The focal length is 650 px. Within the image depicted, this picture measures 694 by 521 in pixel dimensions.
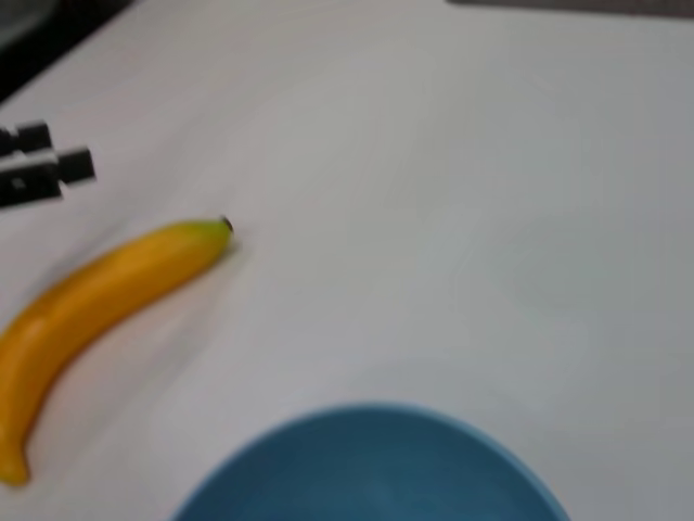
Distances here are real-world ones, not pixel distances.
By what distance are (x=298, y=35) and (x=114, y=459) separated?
0.37m

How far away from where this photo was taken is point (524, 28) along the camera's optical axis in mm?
450

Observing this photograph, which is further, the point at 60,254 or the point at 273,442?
the point at 60,254

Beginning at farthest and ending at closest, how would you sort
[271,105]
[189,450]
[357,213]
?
1. [271,105]
2. [357,213]
3. [189,450]

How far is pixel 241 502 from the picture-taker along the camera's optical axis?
0.24 meters

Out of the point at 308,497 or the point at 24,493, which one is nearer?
the point at 308,497

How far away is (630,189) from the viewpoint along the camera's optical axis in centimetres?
33.3

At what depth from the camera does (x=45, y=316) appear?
354 millimetres

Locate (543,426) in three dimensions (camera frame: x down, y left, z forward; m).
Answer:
(0.067, -0.077, 0.270)

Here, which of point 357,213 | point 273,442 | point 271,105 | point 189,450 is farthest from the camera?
point 271,105

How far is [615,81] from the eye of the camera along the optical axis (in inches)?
15.23

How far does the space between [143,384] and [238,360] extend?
5.3cm

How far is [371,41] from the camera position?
501 millimetres

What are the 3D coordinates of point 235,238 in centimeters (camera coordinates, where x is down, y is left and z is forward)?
(-1.5, 7.3, 40.2)

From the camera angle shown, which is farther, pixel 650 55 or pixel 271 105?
pixel 271 105

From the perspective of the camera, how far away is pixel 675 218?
1.031 ft

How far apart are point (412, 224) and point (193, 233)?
0.12 metres

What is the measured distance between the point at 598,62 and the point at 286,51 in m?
0.24

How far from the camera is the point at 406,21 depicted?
505 millimetres

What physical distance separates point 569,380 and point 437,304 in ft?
0.24

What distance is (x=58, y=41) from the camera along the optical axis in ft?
2.65

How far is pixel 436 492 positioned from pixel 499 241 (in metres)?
0.14

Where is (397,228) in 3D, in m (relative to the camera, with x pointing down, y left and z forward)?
(-0.019, -0.024, 0.365)
